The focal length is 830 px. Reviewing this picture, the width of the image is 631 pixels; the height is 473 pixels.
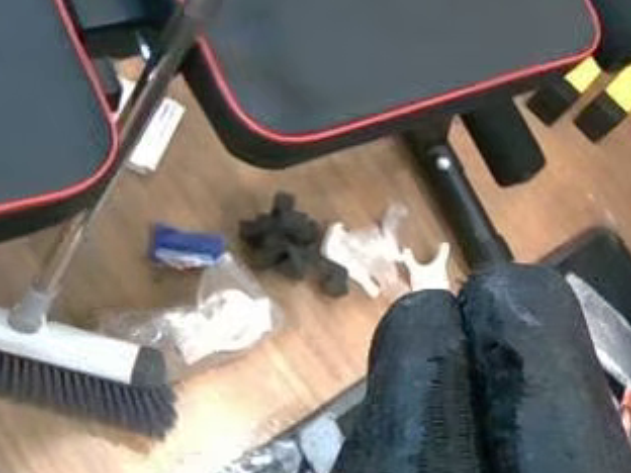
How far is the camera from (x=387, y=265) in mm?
963

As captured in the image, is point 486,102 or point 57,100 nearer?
point 57,100

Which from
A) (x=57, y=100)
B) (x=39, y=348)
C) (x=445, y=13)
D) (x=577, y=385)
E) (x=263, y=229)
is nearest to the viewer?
(x=577, y=385)

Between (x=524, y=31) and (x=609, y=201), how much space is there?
0.68 metres

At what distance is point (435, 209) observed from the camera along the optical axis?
40.37 inches

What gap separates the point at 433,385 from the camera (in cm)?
7.7

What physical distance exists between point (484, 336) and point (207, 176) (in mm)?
881

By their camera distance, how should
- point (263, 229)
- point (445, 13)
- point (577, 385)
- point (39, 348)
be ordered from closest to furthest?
point (577, 385) < point (445, 13) < point (39, 348) < point (263, 229)

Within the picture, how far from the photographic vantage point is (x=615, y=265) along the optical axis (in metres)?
1.08

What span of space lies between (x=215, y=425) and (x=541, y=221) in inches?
19.92

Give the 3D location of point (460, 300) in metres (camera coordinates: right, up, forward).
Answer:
(0.017, -0.007, 0.094)

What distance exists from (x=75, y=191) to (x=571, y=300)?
1.103 ft

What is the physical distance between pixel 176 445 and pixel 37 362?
6.00 inches

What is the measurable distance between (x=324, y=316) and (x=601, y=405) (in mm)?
860

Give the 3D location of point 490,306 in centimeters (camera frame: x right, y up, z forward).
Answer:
(1.8, -0.7, 8.5)

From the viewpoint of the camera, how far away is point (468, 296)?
9.2cm

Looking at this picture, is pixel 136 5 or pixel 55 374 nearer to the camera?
pixel 136 5

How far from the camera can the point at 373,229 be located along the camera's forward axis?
98.0 centimetres

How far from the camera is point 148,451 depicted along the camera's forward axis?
0.82 metres

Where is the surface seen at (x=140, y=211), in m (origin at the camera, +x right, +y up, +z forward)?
(-0.183, 0.029, 0.909)

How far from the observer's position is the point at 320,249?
0.93m

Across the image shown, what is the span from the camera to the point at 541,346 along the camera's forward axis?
0.253 ft

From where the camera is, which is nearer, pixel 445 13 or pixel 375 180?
pixel 445 13
